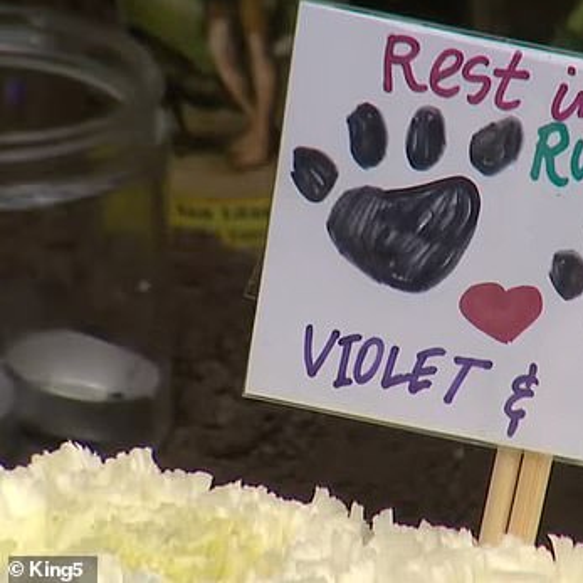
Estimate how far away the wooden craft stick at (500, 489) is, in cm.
172.3
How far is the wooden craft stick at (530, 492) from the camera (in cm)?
172.2
